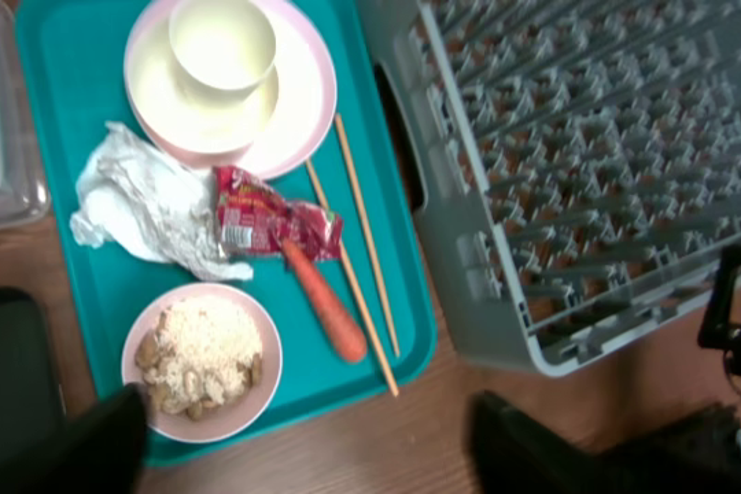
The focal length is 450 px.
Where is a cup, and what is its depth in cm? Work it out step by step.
Pixel: (221, 33)
Edge pixels: (174, 54), (275, 54)
Apparent span = 275 - 174 = 101 px
Real span ≈ 7.1 cm
Depth = focal length · real span / apparent span = 450 · 7.1 / 101 = 31.6 cm
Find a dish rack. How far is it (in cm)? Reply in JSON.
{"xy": [570, 102], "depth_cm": 49.7}
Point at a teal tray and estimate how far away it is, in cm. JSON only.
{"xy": [72, 32], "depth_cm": 37.5}
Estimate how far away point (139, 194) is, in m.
0.33
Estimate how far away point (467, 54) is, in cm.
45.3
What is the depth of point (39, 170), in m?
0.36
